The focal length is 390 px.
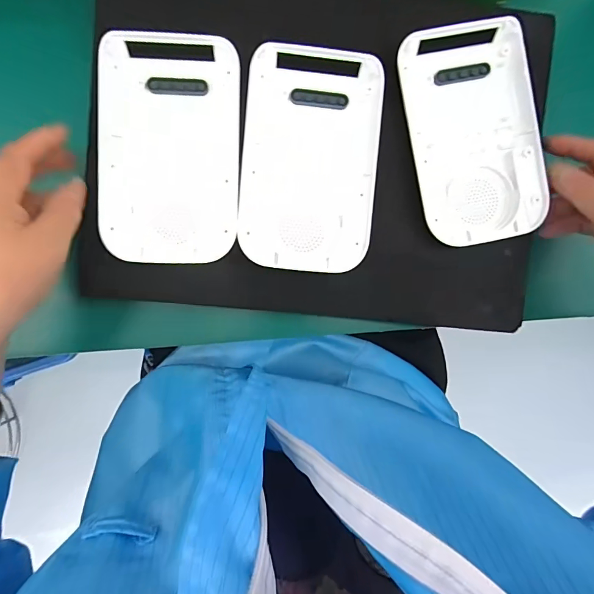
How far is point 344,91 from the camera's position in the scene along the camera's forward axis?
28.8 centimetres

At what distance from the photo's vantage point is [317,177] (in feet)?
0.941

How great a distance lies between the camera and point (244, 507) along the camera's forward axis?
0.162m

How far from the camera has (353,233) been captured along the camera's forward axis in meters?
0.286

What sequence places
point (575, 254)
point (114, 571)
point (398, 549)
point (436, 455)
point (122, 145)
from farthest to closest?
point (575, 254), point (122, 145), point (436, 455), point (114, 571), point (398, 549)

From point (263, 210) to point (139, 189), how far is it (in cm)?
9.0

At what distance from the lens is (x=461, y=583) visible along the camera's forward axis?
0.449ft

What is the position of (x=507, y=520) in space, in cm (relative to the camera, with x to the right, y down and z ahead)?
(10.7, 11.4, 19.9)

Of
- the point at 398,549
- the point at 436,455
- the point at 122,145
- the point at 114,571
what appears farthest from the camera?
the point at 122,145

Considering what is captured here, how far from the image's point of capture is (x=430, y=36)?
280 millimetres

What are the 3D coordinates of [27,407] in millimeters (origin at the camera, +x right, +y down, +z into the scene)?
(-712, 292, 1012)

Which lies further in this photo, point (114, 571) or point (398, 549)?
point (114, 571)

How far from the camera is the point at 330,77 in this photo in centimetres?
28.9

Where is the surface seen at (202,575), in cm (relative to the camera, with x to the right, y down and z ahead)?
(-3.6, 10.5, 14.6)

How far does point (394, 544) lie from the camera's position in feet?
0.485

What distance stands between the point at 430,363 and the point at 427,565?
35.1 cm

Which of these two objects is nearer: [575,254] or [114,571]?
[114,571]

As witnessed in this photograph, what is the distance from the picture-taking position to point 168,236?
276 mm

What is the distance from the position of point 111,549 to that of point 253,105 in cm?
28.9

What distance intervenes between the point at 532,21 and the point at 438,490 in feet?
1.192

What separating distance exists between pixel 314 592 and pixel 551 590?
11.1 cm

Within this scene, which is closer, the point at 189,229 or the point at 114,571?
the point at 114,571

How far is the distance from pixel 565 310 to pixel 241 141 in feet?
1.120
